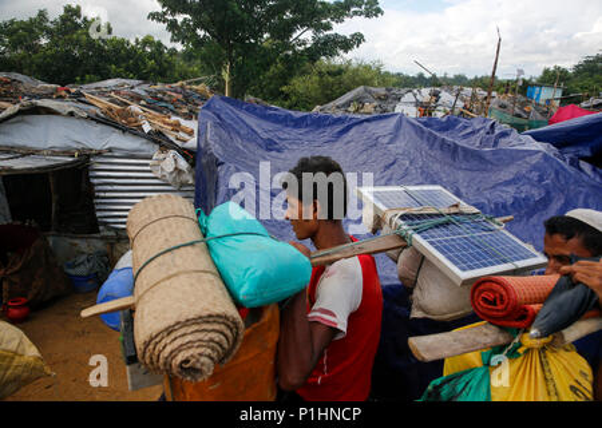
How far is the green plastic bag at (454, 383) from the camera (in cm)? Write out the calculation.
Edge pixels: (418, 400), (490, 400)
Physical size ≈ 31.9 cm
Size in the image = 490 - 418 = 72 px
Focal length ≈ 340 px
Depth = focal length × physical size / size in the image = 340 × 31.9 / 72 = 150.6 cm
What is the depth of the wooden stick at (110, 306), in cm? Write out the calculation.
Edge pixels: (80, 313), (134, 300)
Physical size ≈ 18.8 cm
Size in the image = √((134 - 80)² + (313 - 300)²) = 56 px
Depth = focal length × physical size / size in the image = 340 × 18.8 / 56 = 114.1 cm
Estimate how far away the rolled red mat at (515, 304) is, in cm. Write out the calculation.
Edge pixels: (470, 292), (552, 289)
Physical size ≈ 32.4 cm
Size in the image = √((552 - 470)² + (292 - 289)²) = 82 px
Depth = focal length × physical size / size in the image = 340 × 32.4 / 82 = 134.3 cm
